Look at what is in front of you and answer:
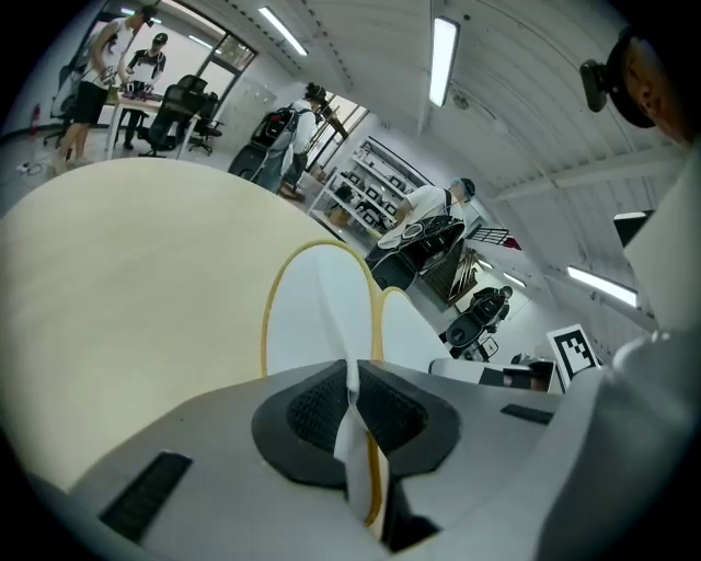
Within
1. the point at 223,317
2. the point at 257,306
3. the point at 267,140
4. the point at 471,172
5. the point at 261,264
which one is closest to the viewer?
the point at 223,317

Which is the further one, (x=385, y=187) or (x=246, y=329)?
(x=385, y=187)

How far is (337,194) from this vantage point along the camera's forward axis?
10.039 feet

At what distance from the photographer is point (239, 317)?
0.202 metres

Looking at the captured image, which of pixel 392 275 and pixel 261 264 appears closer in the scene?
pixel 261 264

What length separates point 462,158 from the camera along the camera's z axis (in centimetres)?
245.6

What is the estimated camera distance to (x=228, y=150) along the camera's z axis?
2.827 m

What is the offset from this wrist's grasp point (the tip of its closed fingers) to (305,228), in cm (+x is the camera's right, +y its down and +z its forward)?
(-18.3, -23.5, 45.5)

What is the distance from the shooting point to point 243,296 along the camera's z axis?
230 mm

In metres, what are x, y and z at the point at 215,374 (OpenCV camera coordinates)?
(-0.150, 0.102, 0.133)

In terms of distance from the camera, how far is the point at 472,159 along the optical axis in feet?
7.445

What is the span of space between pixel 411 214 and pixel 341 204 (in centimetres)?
210.5

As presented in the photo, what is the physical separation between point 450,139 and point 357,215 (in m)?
2.308

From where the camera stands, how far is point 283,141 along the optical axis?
1.089 meters

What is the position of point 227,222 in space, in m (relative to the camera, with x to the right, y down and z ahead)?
(-0.288, -0.128, 0.312)

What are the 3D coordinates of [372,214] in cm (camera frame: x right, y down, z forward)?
(35.2, -122.8, 299.0)

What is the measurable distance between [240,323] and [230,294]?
0.053 meters

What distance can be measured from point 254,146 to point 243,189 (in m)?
1.056

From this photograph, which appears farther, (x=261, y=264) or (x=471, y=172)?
(x=471, y=172)

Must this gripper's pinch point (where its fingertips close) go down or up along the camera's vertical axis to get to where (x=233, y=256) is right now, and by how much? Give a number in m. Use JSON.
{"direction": "up", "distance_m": 0.095}

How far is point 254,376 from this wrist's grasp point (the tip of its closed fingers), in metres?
0.149

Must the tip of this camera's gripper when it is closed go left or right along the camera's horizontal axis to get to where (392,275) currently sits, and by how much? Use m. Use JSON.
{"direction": "right", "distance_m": 0.274}

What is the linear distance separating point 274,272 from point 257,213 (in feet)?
0.806

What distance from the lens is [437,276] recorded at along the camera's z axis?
557.9 cm

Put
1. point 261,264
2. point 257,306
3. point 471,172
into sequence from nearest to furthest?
point 257,306 < point 261,264 < point 471,172

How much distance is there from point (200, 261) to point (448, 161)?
12.896 feet

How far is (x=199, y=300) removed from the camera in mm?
173
